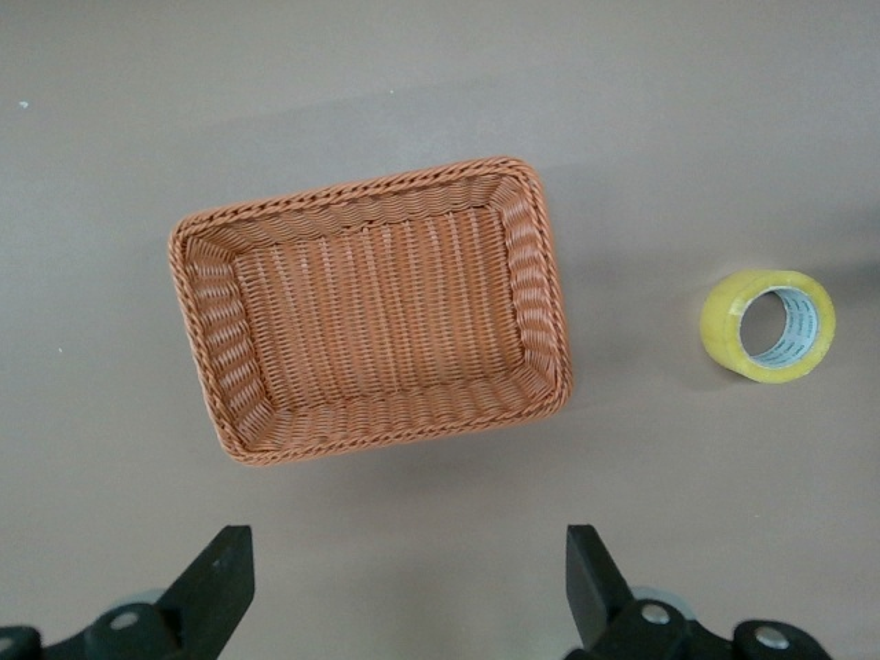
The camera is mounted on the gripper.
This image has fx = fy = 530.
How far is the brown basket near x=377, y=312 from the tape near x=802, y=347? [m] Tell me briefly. Straight line: 0.424 metres.
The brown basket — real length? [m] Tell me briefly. 0.339 metres.
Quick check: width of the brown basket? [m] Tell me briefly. Roughly 0.239 metres.
